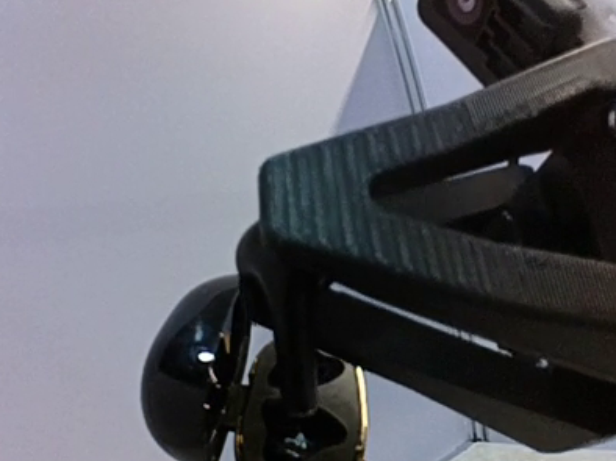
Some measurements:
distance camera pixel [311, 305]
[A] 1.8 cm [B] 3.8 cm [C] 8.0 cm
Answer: C
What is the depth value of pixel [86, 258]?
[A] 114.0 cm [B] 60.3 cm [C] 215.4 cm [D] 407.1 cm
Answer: B
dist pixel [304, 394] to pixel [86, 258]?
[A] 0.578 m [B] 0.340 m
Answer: A
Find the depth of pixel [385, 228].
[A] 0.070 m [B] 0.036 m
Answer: A
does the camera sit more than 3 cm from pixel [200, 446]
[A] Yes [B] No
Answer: A
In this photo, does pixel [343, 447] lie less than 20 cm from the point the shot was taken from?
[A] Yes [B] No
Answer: A
